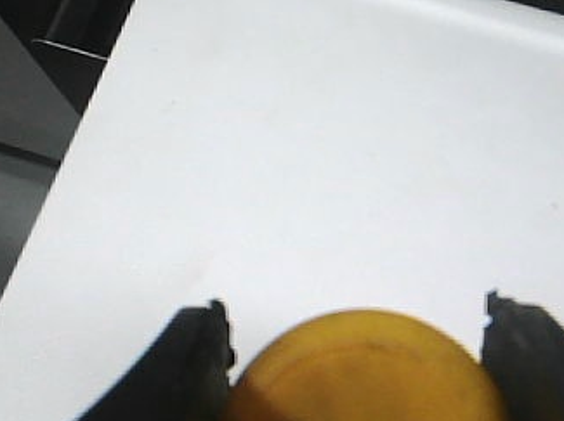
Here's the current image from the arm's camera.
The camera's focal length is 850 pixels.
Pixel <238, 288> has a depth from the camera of 33.4 centimeters.
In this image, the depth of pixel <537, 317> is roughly 11.2 centimeters.
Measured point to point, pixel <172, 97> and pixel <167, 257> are 6.7 centimeters apart.
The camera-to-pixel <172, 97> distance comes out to 35.6 centimeters.
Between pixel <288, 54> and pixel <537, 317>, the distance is 26.0 centimeters.
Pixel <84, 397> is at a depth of 32.8 centimeters.
